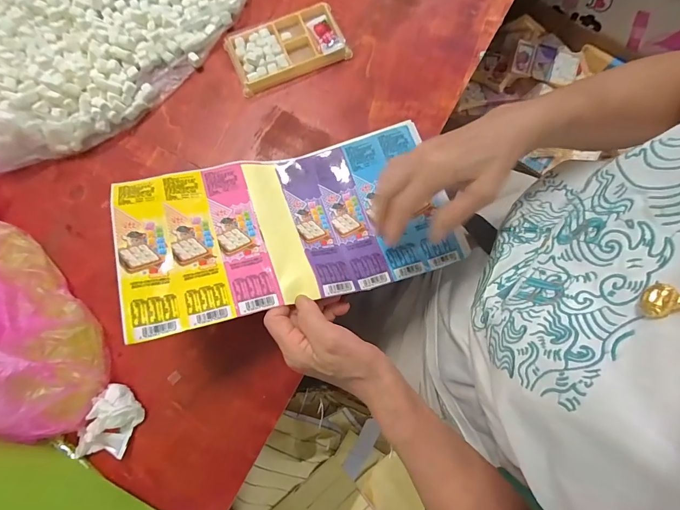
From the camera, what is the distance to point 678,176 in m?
0.204

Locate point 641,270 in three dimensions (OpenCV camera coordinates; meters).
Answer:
(0.175, 0.009, 0.206)

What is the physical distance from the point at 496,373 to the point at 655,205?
140mm

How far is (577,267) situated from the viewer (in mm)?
238

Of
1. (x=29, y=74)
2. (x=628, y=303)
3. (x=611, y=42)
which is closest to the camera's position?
(x=628, y=303)

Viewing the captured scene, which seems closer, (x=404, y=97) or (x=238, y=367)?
(x=238, y=367)

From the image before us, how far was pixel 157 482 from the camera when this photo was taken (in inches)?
14.04

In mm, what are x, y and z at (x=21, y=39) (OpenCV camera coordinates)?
(-365, -247, 411)

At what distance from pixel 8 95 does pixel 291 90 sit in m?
0.310

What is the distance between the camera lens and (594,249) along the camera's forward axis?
0.233 m

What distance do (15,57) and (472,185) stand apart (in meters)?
0.514

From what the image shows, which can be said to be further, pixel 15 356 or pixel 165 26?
pixel 165 26

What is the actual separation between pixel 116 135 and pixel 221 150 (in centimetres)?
12.9

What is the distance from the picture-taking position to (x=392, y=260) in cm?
37.6

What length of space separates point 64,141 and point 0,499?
0.529m

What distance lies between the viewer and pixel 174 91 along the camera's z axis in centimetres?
43.6

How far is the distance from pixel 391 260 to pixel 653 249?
0.212 metres

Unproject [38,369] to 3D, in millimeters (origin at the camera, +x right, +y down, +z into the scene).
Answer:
(-275, 104, 320)

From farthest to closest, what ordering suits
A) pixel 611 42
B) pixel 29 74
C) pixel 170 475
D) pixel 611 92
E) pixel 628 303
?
pixel 611 42 → pixel 29 74 → pixel 170 475 → pixel 611 92 → pixel 628 303

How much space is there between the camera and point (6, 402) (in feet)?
1.009

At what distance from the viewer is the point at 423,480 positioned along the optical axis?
30.5 centimetres

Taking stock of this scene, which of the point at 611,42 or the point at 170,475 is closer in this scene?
the point at 170,475

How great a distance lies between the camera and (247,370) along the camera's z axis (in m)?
0.381
